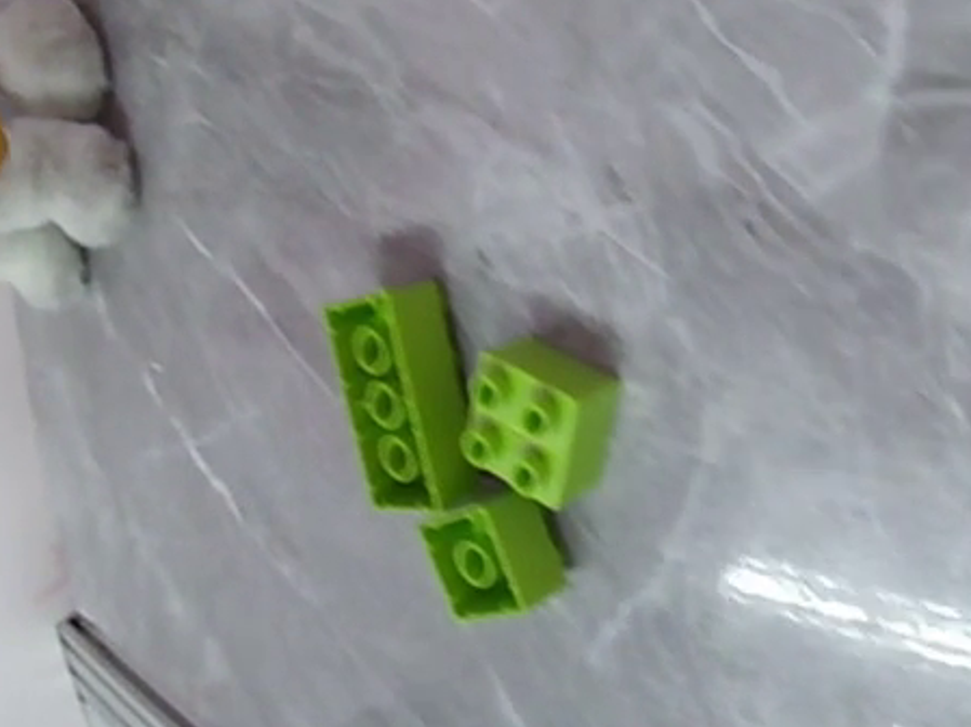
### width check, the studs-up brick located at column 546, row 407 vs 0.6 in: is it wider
Yep

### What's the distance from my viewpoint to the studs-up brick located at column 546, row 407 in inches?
Close to 8.7 in.

